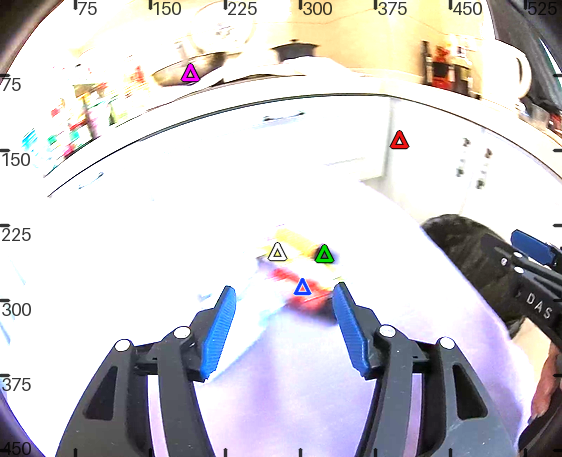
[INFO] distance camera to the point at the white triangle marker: 21 cm
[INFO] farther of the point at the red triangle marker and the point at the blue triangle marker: The point at the red triangle marker
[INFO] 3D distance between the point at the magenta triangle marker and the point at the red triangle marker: 77 cm
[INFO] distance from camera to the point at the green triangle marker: 20 cm
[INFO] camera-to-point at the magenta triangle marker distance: 52 cm
